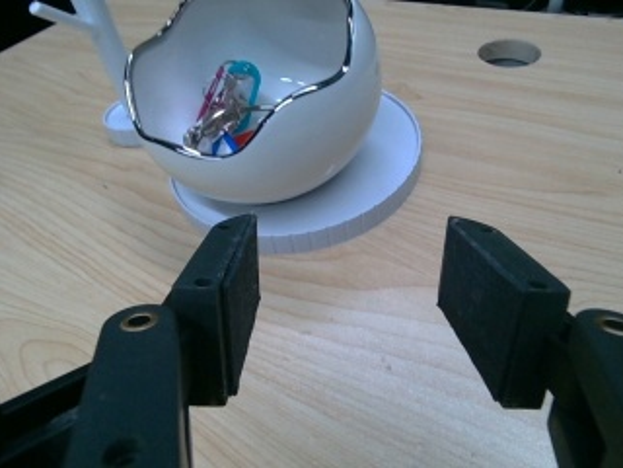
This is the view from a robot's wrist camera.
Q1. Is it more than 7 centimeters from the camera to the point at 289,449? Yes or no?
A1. Yes.

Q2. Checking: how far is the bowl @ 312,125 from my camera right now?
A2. Approximately 18.6 centimeters.

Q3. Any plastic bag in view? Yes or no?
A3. No.

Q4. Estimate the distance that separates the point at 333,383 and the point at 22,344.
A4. Approximately 16.6 centimeters.

